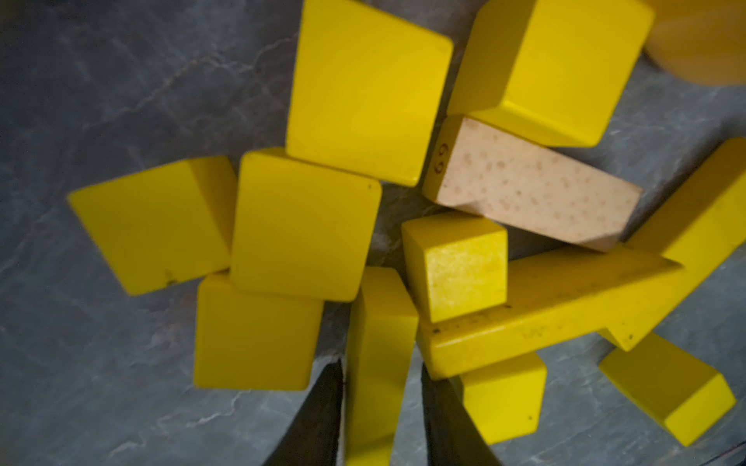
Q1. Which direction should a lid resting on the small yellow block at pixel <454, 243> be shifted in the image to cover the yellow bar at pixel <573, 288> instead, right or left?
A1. right

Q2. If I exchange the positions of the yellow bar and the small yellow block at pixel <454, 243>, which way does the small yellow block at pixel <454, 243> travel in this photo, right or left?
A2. right

